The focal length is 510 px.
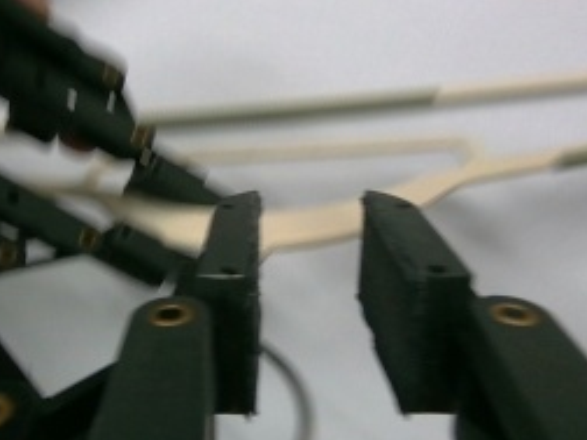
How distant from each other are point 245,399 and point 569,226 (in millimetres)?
159

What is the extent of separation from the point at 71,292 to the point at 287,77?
0.461ft

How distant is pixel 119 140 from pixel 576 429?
14.5 cm

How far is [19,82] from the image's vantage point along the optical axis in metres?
0.145

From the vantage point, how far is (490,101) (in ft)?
0.747

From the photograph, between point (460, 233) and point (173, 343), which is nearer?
point (173, 343)

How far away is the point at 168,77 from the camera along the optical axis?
10.21 inches

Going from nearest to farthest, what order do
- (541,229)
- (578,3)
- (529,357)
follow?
1. (529,357)
2. (541,229)
3. (578,3)

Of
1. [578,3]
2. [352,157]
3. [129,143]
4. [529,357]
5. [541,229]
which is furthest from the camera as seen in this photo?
[578,3]

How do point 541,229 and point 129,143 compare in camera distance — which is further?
point 541,229

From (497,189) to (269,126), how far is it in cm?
10.4

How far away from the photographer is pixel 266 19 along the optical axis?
0.274 metres

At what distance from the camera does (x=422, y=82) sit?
237 mm

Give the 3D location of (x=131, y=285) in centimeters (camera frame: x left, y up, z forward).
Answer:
(6.6, -2.6, 20.5)

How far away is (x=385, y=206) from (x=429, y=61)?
0.171 metres

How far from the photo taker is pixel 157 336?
0.218 ft

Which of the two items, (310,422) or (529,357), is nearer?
(529,357)

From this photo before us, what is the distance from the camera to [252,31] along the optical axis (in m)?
0.271

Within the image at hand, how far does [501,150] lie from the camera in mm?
214

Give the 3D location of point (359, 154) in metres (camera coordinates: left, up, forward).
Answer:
(-0.029, 0.029, 0.224)

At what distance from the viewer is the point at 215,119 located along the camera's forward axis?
238 millimetres

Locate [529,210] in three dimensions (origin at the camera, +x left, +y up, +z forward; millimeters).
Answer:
(-90, 4, 197)

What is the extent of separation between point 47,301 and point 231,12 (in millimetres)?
182
